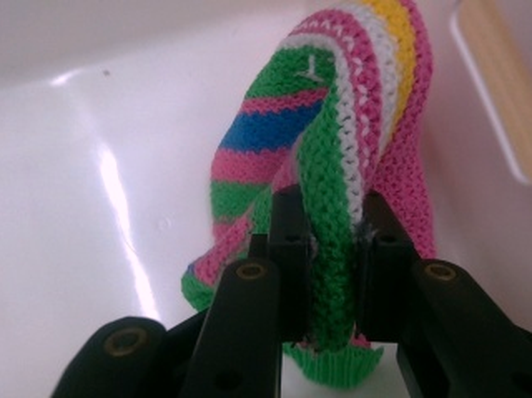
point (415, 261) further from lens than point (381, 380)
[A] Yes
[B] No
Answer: B
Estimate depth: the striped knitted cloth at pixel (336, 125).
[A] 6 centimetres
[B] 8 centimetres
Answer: B
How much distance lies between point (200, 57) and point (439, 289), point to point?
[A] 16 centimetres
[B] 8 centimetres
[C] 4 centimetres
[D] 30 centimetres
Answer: A
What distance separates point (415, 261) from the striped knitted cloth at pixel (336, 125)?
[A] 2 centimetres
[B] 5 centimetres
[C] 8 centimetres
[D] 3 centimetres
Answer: D
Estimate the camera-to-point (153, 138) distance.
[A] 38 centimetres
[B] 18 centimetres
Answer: B
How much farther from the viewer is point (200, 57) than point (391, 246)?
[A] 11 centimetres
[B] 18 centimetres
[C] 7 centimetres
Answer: A
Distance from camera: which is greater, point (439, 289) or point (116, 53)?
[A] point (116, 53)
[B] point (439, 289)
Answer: A
